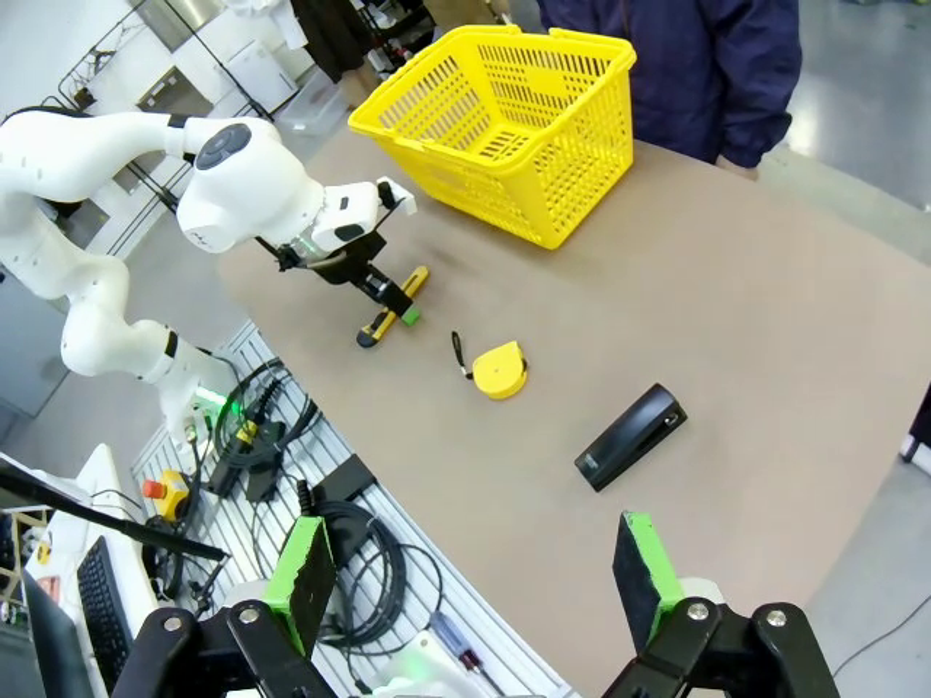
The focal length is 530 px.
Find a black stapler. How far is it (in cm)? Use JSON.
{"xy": [630, 436], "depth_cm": 46.9}
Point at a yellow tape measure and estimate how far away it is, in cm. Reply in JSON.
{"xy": [502, 370], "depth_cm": 59.1}
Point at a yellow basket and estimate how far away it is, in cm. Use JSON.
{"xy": [502, 109], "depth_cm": 81.4}
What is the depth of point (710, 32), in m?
0.594
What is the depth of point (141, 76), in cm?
301.8
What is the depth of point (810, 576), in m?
0.373
